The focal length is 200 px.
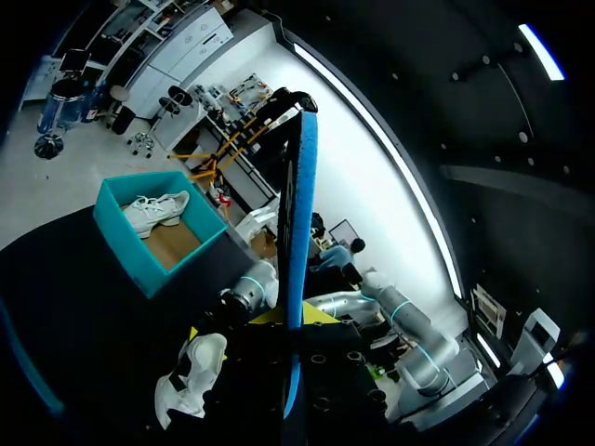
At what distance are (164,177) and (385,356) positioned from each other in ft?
11.382

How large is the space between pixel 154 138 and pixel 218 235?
266.6cm

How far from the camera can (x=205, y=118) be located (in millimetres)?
2744

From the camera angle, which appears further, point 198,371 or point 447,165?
point 447,165

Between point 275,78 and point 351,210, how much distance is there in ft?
8.563

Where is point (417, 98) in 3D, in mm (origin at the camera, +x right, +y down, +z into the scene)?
(1804, -1907, 2017)

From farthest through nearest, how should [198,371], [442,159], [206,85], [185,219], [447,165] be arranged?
[206,85], [442,159], [447,165], [185,219], [198,371]

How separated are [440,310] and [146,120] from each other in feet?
23.690

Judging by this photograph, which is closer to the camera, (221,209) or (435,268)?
(221,209)

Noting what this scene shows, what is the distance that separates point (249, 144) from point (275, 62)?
6.144 ft

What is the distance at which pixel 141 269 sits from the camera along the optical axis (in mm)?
348

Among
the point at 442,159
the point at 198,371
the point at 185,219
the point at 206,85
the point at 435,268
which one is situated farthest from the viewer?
the point at 435,268

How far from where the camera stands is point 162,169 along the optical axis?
6.311 feet

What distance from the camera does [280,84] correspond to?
2622 millimetres

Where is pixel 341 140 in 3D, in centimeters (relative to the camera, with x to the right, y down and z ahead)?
(72.5, -138.1, 284.5)

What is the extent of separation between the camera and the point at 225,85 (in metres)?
2.623

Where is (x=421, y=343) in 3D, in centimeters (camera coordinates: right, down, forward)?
(35.3, 32.5, 39.7)

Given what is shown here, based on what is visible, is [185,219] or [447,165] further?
[447,165]

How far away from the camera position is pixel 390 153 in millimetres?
2846

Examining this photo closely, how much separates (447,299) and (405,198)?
2972 millimetres

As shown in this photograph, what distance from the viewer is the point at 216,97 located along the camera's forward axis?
101.12 inches

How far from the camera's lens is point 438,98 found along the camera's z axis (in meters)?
1.727

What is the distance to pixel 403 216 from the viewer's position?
3109mm
